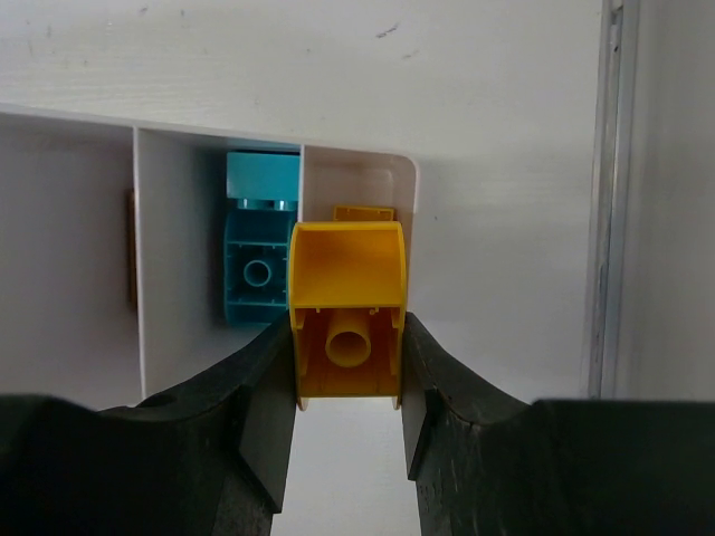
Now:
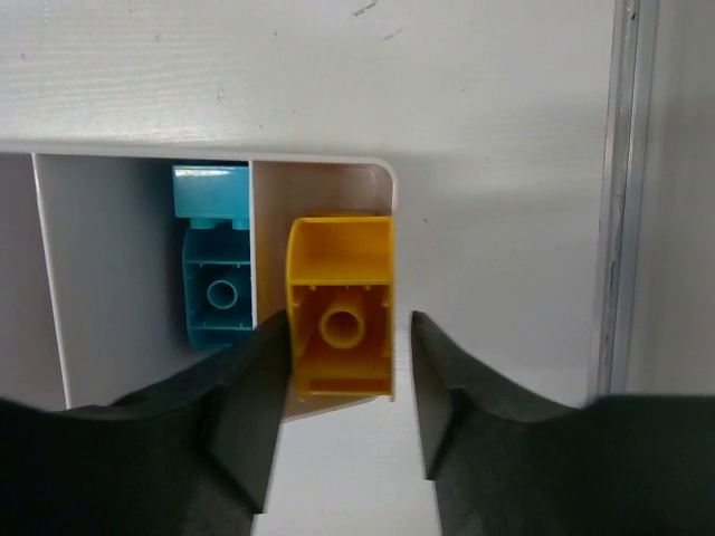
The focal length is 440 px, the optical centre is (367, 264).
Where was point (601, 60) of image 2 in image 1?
[589, 82]
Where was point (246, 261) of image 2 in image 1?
[281, 243]
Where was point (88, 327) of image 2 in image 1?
[157, 281]
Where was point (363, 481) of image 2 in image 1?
[372, 465]
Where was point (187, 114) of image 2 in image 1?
[226, 117]
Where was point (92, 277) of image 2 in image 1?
[162, 239]
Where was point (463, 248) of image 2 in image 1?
[468, 244]
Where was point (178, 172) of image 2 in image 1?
[231, 157]
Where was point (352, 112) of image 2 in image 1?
[373, 120]
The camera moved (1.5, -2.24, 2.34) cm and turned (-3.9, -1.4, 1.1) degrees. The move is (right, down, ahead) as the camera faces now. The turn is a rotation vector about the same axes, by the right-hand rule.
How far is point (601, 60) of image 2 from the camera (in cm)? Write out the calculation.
Same point in image 1: (589, 82)
Lens distortion: small
With the camera's turn undone = (589, 82) rotated by (3.9, 1.4, -1.1) degrees = (606, 39)
Parallax in y = 39 - 60 = -21 px
Pixels from centre = 39 - 264 = -225 px
Depth = (focal length · move down - pixels from centre · move ahead) / parallax = (440 · (-2.24) - (-225) · 2.34) / (-21) = (-985.6 - (-526.5)) / (-21) = -459.1 / (-21) = 21.9 cm
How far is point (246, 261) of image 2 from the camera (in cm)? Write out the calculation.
Same point in image 1: (281, 243)
Lens distortion: small
With the camera's turn undone = (281, 243) rotated by (3.9, 1.4, -1.1) degrees = (291, 215)
Parallax in y = 215 - 261 = -46 px
Pixels from centre = 215 - 264 = -49 px
Depth = (focal length · move down - pixels from centre · move ahead) / parallax = (440 · (-2.24) - (-49) · 2.34) / (-46) = (-985.6 - (-114.66)) / (-46) = -870.94 / (-46) = 18.9 cm
